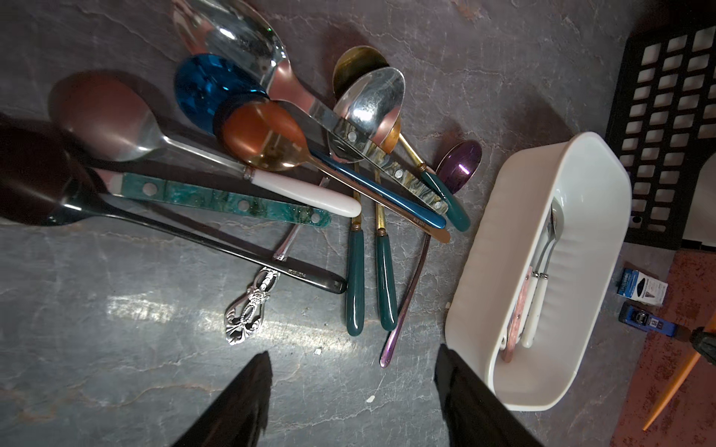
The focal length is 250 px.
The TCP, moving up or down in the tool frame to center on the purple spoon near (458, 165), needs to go 1.2 inches up.
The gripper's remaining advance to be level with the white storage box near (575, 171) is 8.8 inches.
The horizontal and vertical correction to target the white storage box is 10.1 inches to the right and 0.2 inches up.
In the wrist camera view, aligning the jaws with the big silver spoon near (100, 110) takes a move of 4.8 inches to the left and 3.1 inches up.
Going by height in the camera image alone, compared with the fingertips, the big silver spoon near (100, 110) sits higher.
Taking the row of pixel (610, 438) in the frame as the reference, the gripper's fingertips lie above it.
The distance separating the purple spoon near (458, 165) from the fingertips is 7.0 inches.
